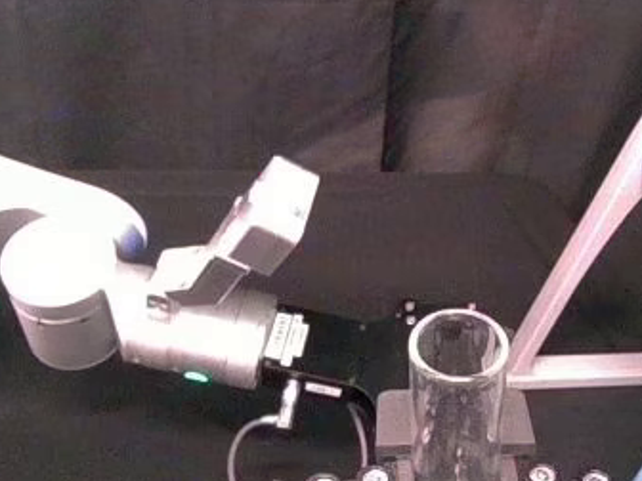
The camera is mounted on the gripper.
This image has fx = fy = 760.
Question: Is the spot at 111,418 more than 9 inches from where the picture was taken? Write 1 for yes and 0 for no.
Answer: 1

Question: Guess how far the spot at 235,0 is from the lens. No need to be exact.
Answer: 29 inches.

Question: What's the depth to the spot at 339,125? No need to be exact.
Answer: The depth is 32 inches.

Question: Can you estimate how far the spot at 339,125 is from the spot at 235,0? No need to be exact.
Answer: Around 7 inches, point to point.

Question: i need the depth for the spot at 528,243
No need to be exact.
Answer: 30 inches, roughly.

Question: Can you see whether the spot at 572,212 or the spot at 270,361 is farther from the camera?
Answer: My answer is the spot at 572,212.

